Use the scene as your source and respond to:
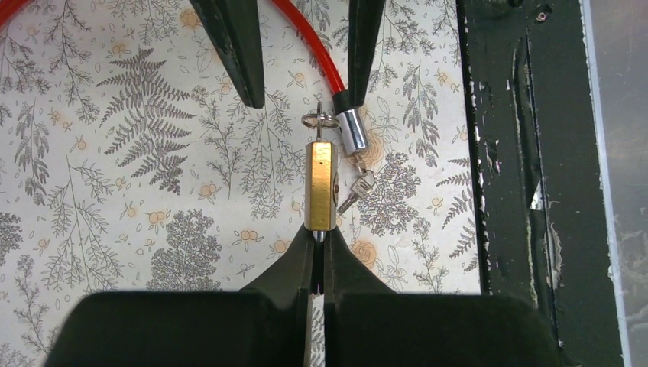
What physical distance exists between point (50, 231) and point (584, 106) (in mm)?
560

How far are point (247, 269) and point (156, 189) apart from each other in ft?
0.406

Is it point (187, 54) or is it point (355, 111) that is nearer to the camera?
point (355, 111)

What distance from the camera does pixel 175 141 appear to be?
33.6 centimetres

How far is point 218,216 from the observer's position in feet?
1.088

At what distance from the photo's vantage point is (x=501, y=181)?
32.9 centimetres

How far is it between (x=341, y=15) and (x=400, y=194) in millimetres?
196

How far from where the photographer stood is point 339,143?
0.334m

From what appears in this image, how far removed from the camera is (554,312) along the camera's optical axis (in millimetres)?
319

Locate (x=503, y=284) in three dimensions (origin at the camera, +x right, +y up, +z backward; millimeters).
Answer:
(176, -97, -323)

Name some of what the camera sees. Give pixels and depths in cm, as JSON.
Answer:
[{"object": "brass padlock", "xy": [321, 183], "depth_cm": 11.7}]

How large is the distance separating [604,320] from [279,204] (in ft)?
1.109

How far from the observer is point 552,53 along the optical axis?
1.089 ft

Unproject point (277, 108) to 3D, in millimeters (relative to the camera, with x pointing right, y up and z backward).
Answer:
(-50, 80, -337)

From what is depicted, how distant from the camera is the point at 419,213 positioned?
32.9 cm

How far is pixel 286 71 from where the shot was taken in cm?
33.9

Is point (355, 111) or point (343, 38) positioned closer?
point (355, 111)
